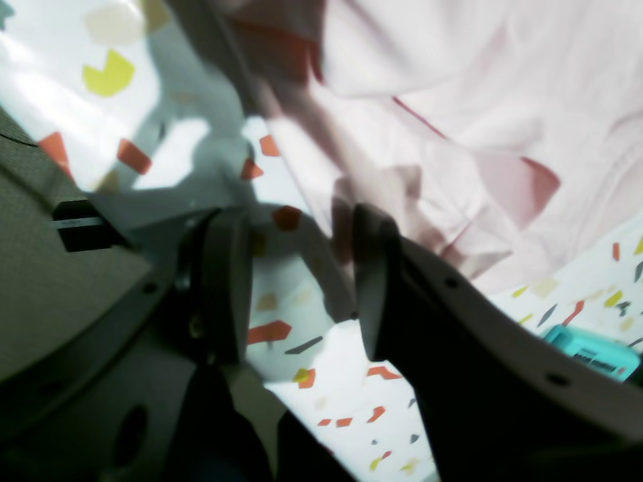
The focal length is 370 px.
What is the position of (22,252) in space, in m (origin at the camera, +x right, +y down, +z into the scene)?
(-0.707, 0.026, 0.813)

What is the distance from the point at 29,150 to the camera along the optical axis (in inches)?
28.20

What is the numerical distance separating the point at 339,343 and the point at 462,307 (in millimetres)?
97

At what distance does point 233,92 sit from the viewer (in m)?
0.104

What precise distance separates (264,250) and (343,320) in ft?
0.165

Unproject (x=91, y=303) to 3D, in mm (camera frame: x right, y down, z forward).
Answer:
(-618, 168, 939)

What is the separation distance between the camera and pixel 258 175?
11.4cm

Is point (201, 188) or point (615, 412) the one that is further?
point (201, 188)

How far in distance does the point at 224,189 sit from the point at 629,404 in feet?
0.340

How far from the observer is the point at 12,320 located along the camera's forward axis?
2.919 feet

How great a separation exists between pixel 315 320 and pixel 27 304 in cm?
105.5

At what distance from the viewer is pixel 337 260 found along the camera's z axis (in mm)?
139

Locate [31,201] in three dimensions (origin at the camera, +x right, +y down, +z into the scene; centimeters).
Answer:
(-64.3, -8.8, 76.4)

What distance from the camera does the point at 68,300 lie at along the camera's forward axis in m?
0.916

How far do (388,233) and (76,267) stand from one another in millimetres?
1010

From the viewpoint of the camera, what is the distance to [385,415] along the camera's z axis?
0.647 ft

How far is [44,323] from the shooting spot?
923 millimetres

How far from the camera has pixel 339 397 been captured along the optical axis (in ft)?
0.577

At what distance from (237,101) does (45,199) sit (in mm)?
896
